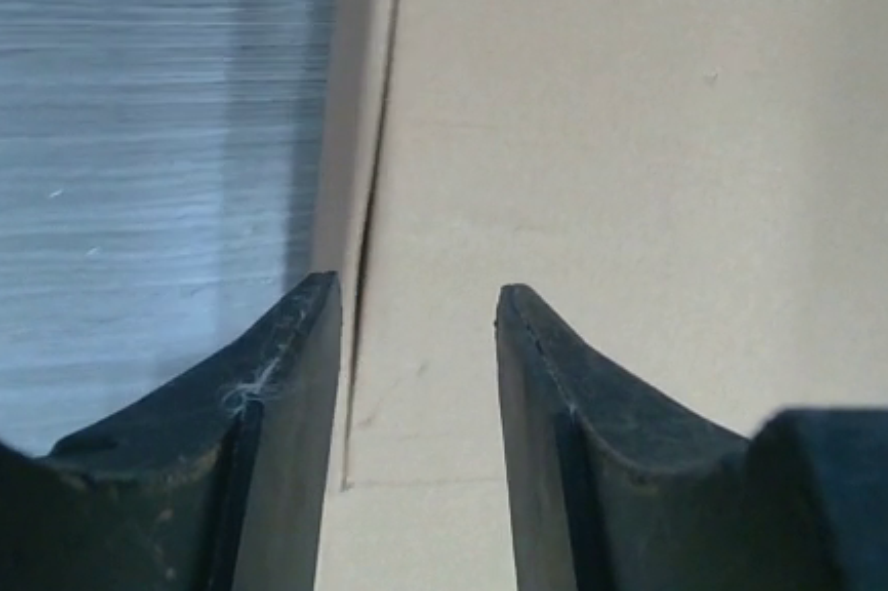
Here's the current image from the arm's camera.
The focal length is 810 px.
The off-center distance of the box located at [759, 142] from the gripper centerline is 4.3 in right.
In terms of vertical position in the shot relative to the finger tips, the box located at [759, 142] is further up.
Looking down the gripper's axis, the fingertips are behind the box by 3.6 in.
